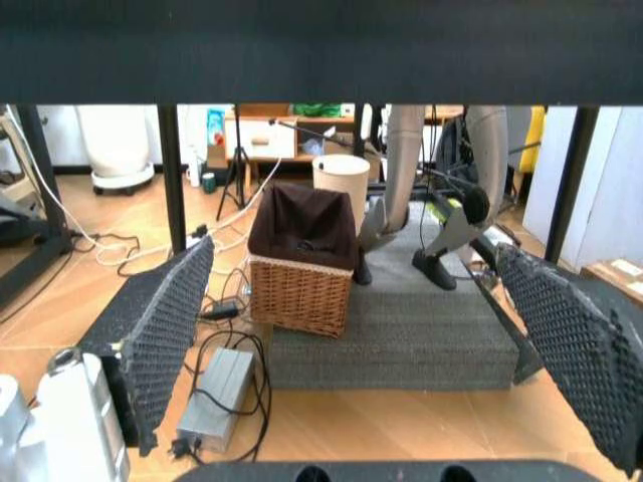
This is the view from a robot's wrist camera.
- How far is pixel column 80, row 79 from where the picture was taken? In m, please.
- 0.16 metres
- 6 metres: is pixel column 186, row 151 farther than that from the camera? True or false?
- false
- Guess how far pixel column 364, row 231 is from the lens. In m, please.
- 1.14 metres
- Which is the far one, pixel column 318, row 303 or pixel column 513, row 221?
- pixel column 513, row 221
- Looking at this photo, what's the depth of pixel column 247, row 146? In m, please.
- 2.24 metres
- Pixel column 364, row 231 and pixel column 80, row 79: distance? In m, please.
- 1.02 metres
